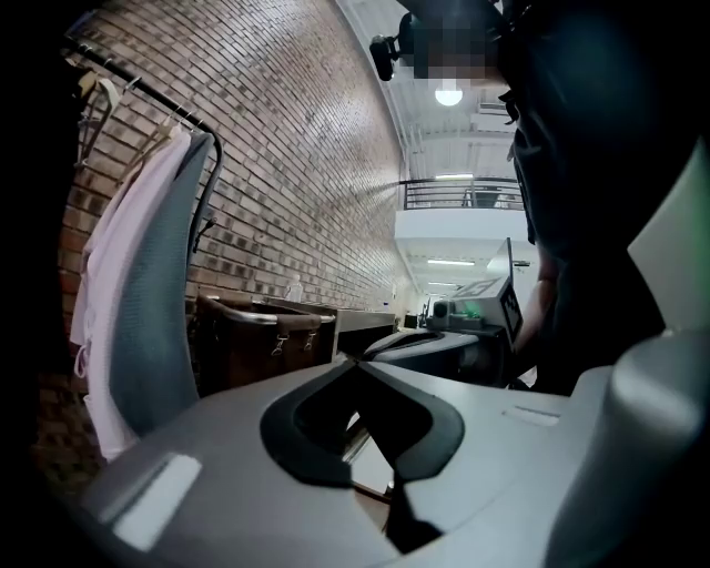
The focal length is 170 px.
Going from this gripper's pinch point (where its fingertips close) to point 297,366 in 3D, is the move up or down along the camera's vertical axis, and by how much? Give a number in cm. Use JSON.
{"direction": "down", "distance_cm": 19.0}

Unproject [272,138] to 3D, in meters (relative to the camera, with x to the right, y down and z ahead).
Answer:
(-0.446, -0.779, 0.685)

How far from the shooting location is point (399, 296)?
4.116 metres

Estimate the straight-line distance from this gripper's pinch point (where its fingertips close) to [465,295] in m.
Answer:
0.148

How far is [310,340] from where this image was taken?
45.8cm

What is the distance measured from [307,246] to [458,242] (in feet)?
9.654

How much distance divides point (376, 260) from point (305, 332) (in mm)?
1979

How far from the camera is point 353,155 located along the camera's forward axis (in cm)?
149.6

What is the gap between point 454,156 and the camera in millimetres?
3514

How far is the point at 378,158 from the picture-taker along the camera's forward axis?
2.178 meters

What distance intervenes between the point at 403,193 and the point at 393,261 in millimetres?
1602

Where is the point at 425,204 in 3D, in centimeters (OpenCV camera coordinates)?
(148.9, -163.2, 320.2)

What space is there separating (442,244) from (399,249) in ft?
3.065

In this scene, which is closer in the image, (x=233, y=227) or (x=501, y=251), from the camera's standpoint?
(x=233, y=227)

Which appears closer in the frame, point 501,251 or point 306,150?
point 306,150

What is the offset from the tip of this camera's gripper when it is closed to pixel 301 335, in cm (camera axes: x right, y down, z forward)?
(-15.2, 9.2, 31.8)

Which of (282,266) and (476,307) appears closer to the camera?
(476,307)

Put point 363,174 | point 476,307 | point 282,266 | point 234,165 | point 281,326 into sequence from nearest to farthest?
point 476,307
point 281,326
point 234,165
point 282,266
point 363,174

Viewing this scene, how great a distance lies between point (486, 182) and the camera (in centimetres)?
267.4

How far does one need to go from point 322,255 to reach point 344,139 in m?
1.191

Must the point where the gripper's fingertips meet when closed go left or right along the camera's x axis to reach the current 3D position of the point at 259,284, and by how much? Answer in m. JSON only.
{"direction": "left", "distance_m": 0.477}

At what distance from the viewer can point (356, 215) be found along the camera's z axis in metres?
1.660

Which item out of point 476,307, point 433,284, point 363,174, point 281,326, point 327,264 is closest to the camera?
point 476,307

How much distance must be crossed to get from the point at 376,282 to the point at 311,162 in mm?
1749

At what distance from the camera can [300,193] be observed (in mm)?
942

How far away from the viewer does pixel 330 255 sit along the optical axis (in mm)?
1294

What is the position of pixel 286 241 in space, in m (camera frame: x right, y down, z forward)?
(-0.384, -0.229, 0.892)
